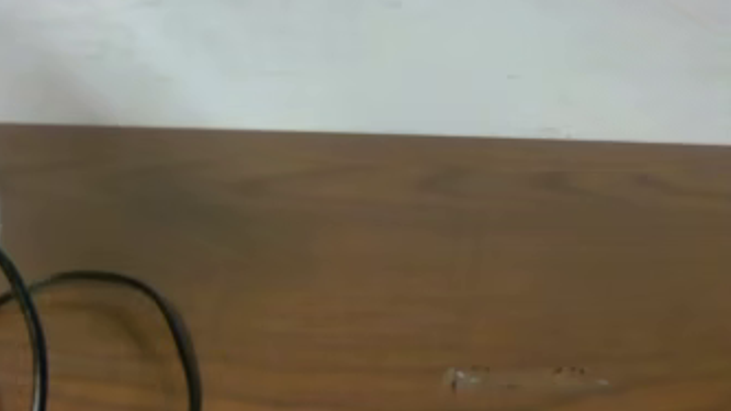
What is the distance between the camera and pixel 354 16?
0.583 meters

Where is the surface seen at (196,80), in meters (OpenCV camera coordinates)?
(-0.140, -0.104, 0.622)

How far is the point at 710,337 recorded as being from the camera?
14.71 inches

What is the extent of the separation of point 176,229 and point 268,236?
62 mm

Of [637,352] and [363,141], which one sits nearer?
[637,352]

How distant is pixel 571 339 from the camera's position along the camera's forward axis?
375mm

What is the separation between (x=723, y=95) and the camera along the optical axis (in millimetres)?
581

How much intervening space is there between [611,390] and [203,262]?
25.5cm

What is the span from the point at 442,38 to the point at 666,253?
9.91 inches

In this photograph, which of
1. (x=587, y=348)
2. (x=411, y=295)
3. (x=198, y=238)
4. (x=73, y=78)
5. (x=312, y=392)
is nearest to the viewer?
(x=312, y=392)

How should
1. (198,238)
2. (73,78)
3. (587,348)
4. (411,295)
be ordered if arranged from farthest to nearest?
(73,78), (198,238), (411,295), (587,348)

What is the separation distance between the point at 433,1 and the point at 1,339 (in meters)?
0.384

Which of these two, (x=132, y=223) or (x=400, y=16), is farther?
(x=400, y=16)

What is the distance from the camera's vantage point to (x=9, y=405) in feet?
1.130

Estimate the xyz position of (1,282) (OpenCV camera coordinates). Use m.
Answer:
(-0.213, 0.046, 0.437)

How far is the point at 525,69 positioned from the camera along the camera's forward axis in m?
0.589

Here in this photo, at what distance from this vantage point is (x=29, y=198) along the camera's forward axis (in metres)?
0.531

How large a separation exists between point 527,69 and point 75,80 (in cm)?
38.1

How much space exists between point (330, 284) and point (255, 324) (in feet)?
0.178

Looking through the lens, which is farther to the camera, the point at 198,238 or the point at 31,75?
the point at 31,75

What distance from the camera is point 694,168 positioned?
564 mm

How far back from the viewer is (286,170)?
0.568 meters

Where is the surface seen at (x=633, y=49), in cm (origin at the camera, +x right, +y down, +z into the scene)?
(21.9, -12.7, 57.1)
